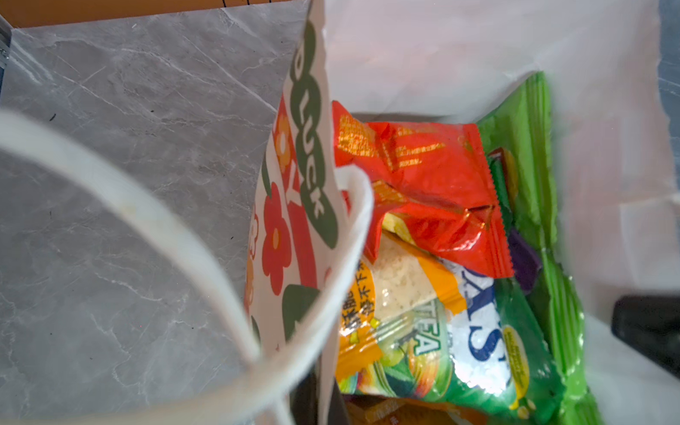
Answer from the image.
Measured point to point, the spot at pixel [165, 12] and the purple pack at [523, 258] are 57 centimeters apart.
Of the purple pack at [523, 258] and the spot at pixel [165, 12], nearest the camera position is the purple pack at [523, 258].
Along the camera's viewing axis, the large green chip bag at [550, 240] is 15 centimeters out.
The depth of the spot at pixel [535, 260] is 15 centimeters.
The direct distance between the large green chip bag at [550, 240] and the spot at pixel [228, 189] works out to 33 centimeters.
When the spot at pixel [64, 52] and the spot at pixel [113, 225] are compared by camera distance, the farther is the spot at pixel [64, 52].
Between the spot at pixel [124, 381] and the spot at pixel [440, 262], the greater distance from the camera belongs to the spot at pixel [124, 381].
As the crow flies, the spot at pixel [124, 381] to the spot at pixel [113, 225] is 17 centimeters.
